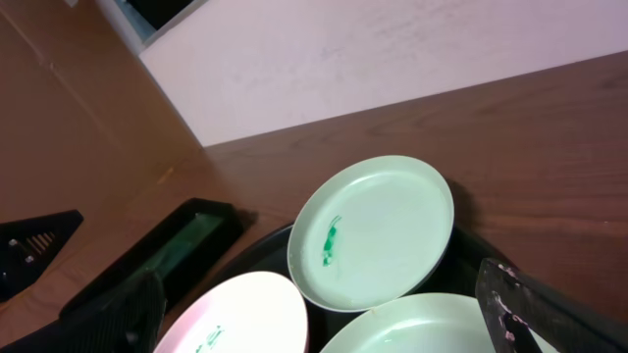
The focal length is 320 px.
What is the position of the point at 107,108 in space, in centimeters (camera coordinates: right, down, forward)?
(-59.7, -19.6, 92.5)

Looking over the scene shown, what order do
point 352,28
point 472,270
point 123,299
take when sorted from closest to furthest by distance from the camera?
1. point 123,299
2. point 472,270
3. point 352,28

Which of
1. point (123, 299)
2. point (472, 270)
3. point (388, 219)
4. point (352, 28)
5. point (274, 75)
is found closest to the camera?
point (123, 299)

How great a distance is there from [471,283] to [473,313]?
0.04m

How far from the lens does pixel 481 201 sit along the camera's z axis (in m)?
0.33

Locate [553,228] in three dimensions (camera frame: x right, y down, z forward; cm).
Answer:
(20.5, 4.6, 26.7)

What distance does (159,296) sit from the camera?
9.4 cm

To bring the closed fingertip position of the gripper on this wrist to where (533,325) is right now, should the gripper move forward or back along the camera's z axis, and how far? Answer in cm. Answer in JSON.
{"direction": "back", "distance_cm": 2.3}

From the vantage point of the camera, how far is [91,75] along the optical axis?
897mm

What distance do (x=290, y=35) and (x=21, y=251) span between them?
0.56 metres

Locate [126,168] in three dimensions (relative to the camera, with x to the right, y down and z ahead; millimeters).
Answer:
(-561, -21, 960)

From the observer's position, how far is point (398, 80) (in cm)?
60.3

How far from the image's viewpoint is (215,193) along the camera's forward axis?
0.70m

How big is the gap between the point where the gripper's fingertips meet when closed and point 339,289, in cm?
23.4

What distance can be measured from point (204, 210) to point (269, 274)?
0.29 m

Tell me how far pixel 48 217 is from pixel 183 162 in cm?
78.2

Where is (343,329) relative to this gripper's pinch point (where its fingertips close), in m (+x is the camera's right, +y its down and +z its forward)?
(0.027, 0.091, 0.162)

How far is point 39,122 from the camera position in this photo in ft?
2.66

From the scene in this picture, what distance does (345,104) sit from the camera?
698 millimetres

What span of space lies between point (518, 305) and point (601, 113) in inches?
15.66

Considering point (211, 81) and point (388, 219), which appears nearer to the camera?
point (388, 219)

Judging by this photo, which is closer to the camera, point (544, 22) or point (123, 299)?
point (123, 299)

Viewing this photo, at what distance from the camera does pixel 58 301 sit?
2.040 feet

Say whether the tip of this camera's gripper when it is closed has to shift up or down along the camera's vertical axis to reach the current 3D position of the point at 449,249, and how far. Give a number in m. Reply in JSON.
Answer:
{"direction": "down", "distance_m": 0.034}

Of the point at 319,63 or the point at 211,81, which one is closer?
the point at 319,63

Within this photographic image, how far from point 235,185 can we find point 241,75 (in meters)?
0.30

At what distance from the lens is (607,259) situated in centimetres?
22.9
